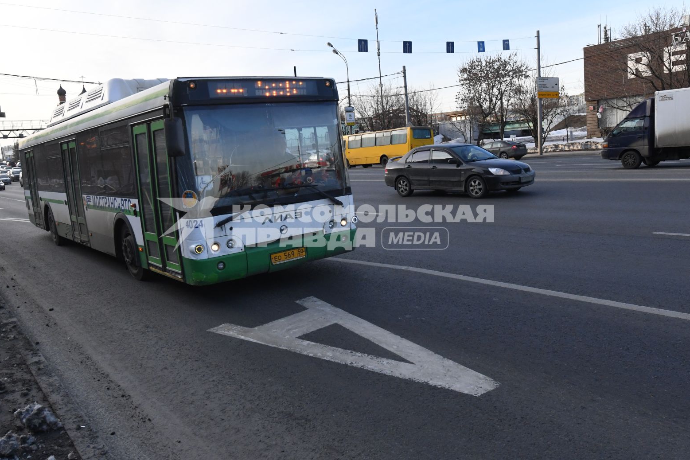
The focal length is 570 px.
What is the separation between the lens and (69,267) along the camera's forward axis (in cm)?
1005

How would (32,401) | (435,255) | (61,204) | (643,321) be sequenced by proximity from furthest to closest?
(61,204) → (435,255) → (643,321) → (32,401)

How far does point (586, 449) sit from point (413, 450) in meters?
0.98

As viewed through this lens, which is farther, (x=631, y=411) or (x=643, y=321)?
(x=643, y=321)

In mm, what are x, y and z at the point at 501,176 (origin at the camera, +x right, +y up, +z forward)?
(4199, 1451, 15611)

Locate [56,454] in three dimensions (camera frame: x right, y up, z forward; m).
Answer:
(-1.86, -1.45, 3.64)

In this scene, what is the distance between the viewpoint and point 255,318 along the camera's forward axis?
629 centimetres

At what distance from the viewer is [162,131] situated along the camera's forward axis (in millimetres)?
6664

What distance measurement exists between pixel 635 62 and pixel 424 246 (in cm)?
3582

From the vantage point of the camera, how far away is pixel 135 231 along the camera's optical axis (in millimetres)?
7890

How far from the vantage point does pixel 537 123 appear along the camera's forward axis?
47.2 metres

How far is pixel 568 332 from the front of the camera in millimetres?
5208

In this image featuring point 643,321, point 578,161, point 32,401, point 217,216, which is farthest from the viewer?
point 578,161

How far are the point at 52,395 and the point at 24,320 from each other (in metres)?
2.71

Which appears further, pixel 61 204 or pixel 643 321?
pixel 61 204

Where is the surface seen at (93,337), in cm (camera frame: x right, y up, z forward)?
(-270, -116, 606)

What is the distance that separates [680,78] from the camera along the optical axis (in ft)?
124

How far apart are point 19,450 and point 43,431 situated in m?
0.31

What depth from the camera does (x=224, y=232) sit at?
6524 millimetres

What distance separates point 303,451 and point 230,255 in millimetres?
3380

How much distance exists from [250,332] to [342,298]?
4.60ft

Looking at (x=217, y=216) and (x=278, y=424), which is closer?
(x=278, y=424)

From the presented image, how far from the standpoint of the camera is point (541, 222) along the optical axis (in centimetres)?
1141
